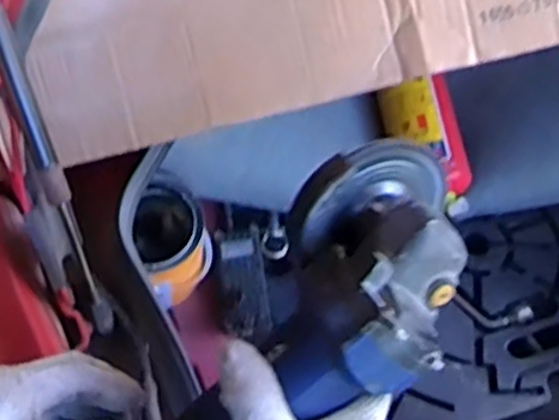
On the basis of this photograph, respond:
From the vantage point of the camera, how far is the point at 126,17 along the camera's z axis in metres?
0.591

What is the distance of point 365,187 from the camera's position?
42.1 cm

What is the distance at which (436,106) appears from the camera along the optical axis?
1.136 metres

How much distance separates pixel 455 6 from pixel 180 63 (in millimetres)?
236

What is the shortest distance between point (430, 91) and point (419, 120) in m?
0.048

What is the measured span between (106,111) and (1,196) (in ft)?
0.382

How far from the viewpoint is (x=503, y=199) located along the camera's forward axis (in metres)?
1.188

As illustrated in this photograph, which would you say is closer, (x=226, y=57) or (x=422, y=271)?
(x=422, y=271)

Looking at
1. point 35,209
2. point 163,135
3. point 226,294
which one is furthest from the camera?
point 226,294

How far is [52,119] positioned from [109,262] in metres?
0.133

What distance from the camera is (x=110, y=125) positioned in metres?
0.601

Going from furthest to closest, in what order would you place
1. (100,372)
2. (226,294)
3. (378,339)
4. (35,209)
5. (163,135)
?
(226,294) > (163,135) > (35,209) > (100,372) > (378,339)

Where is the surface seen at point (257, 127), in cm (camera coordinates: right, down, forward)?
(-3.6, -13.0, 113.0)

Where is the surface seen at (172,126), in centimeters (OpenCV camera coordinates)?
(-9.1, -7.1, 59.7)

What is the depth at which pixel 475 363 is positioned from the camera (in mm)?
1107

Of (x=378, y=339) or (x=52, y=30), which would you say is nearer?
(x=378, y=339)

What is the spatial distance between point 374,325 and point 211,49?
0.315m

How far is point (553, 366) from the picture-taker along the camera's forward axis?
3.641ft

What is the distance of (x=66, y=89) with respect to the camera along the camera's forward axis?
23.33 inches

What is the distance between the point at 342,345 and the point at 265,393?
48 mm

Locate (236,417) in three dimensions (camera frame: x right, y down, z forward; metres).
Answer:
(-0.022, 0.108, 0.371)

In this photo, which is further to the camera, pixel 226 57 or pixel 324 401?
pixel 226 57

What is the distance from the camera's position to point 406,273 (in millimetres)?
391
